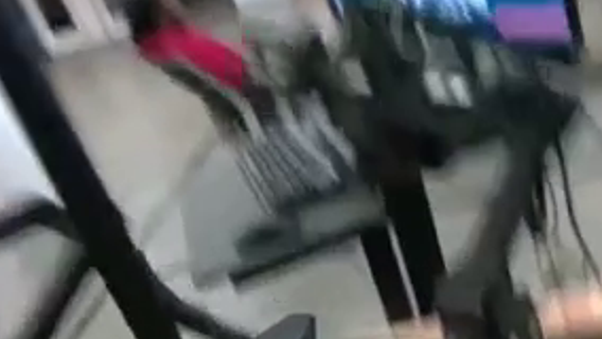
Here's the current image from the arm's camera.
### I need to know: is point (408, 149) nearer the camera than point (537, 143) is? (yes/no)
yes

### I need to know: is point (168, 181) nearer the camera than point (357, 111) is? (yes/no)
no

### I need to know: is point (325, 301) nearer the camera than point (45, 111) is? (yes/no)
no

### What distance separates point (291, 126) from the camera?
roughly 166cm

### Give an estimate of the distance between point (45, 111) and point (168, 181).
roughly 390cm

